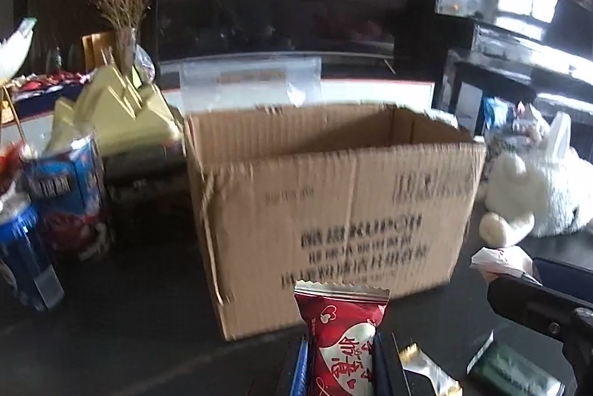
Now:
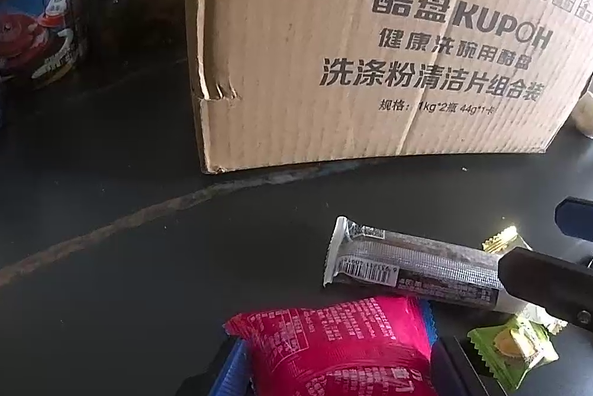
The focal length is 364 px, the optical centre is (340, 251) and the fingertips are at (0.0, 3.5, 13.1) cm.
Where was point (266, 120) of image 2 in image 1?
[255, 310]
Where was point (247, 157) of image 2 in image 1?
[247, 329]
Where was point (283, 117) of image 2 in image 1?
[263, 308]
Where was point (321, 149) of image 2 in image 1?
[288, 321]
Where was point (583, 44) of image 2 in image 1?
[451, 208]
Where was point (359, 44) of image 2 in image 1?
[298, 264]
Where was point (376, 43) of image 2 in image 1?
[307, 261]
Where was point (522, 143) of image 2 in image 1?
[426, 282]
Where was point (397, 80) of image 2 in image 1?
[325, 276]
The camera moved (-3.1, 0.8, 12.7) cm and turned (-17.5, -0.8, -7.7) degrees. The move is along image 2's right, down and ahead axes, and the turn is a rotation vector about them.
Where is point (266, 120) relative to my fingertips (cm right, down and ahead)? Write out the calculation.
Same point in image 1: (255, 310)
Lens distortion: too large to triangulate
Depth by eye ≈ 14.8 cm
Right of the camera ≈ -3.2 cm
Down from the camera ≈ -5.6 cm
Offset = (right, down, depth) − fingertips = (-3.2, -5.6, 14.8) − (0.0, 3.5, 13.1) = (-3.2, -9.1, 1.7) cm
Would the fingertips close on that exact spot? no
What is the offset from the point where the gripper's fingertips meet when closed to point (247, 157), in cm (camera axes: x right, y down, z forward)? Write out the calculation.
Same point in image 1: (247, 329)
Lens distortion: too large to triangulate
Depth by eye ≈ 16.1 cm
Right of the camera ≈ -4.3 cm
Down from the camera ≈ -4.3 cm
Offset = (right, down, depth) − fingertips = (-4.3, -4.3, 16.1) − (0.0, 3.5, 13.1) = (-4.3, -7.8, 3.0) cm
Would the fingertips close on that exact spot? no
